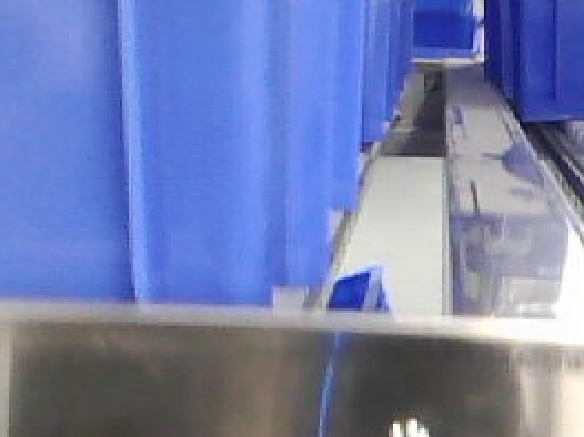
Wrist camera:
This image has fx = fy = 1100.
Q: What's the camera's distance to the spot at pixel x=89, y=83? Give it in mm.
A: approx. 247 mm
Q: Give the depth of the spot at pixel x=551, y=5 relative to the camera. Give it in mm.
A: approx. 801 mm
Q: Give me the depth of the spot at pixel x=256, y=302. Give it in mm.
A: approx. 257 mm
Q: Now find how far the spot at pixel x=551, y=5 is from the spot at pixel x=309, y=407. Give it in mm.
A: approx. 632 mm
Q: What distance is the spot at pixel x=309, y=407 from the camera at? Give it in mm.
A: approx. 229 mm
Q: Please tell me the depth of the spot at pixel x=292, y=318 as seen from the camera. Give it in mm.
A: approx. 229 mm
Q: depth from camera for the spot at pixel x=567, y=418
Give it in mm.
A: approx. 224 mm
